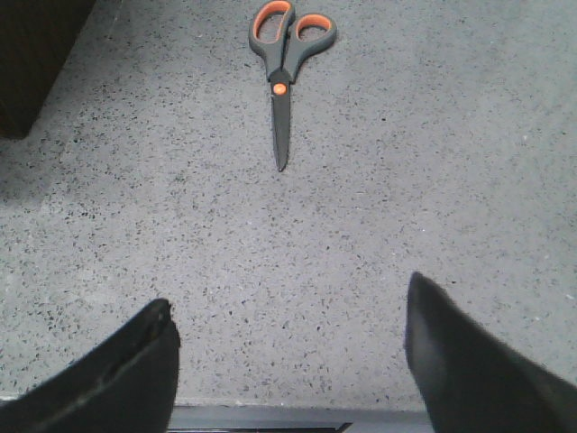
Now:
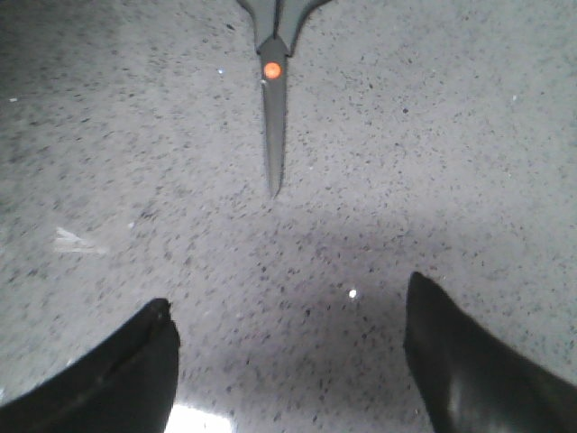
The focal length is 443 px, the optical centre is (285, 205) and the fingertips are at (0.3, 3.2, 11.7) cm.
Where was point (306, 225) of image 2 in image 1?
[307, 190]
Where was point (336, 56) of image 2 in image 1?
[328, 84]
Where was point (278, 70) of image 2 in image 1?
[284, 88]
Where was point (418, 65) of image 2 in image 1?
[392, 92]
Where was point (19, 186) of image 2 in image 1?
[79, 157]
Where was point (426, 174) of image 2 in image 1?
[403, 160]
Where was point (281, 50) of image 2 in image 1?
[286, 77]
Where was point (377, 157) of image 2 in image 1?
[363, 148]
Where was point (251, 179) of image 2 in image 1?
[263, 159]
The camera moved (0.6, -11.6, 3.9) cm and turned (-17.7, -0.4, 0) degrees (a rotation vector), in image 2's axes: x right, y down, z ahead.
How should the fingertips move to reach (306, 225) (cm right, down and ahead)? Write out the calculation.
Same point in image 1: (307, 190)
Lens distortion: small
Without the rotation = (307, 190) rotated by (17.7, 0.4, 0) degrees = (312, 47)
Disparity in y = 47 - 225 = -178 px
Pixels from centre = 47 - 205 = -158 px
Depth = (focal length * move down - pixels from centre * move ahead) / disparity = (443 * (-11.6) - (-158) * 3.9) / (-178) = (-5138.8 - (-616.2)) / (-178) = -4522.6 / (-178) = 25.4 cm
Right of the camera = (x - centre x) * depth / focal length = (306 - 285) * 25.4 / 443 = 1.2 cm
Down from the camera = (y - centre y) * depth / focal length = (225 - 205) * 25.4 / 443 = 1.1 cm
Offset = (right, down, depth) - fingertips = (1.2, 1.1, 25.4) - (0.3, 3.2, 11.7) = (0.9, -2.1, 13.7) cm
Would the fingertips close on that exact spot? no
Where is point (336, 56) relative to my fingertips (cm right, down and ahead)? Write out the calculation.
Same point in image 1: (328, 84)
Lens distortion: small
Without the rotation = (328, 84) rotated by (17.7, 0.4, 0) degrees = (338, -83)
Disparity in y = -83 - 56 = -139 px
Pixels from centre = -83 - 205 = -288 px
Depth = (focal length * move down - pixels from centre * move ahead) / disparity = (443 * (-11.6) - (-288) * 3.9) / (-139) = (-5138.8 - (-1123.2)) / (-139) = -4015.6 / (-139) = 28.9 cm
Right of the camera = (x - centre x) * depth / focal length = (336 - 285) * 28.9 / 443 = 3.3 cm
Down from the camera = (y - centre y) * depth / focal length = (56 - 205) * 28.9 / 443 = -9.7 cm
Offset = (right, down, depth) - fingertips = (3.3, -9.7, 28.9) - (0.3, 3.2, 11.7) = (3.0, -12.9, 17.2) cm
Would the fingertips close on that exact spot? no
